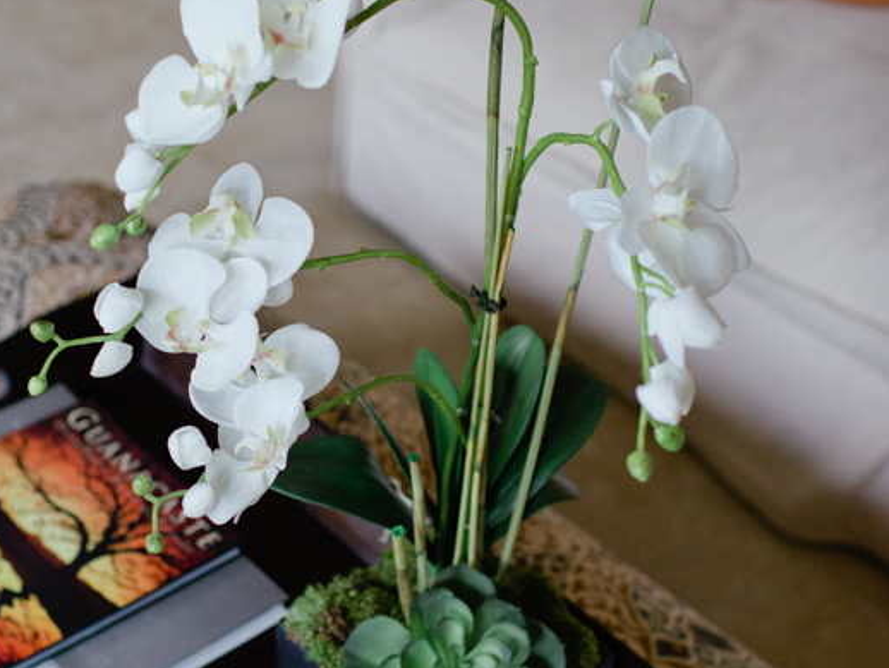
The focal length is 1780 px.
Which is closer: the spot at column 306, row 21, the moss in planter near column 380, row 600?
a: the spot at column 306, row 21
b: the moss in planter near column 380, row 600
Answer:
a: the spot at column 306, row 21
What's the camera depth reading for the spot at column 306, row 469?
a: 50.8 centimetres
b: 178.8 centimetres
c: 95.3 centimetres
Answer:
c: 95.3 centimetres
What distance is the spot at column 345, row 474 from the camera at?
a: 198.0 centimetres
b: 95.9 centimetres
Answer:
b: 95.9 centimetres
Is the spot at column 483, row 653 less than 170 centimetres from the camera?
a: No
b: Yes
Answer:
b: Yes
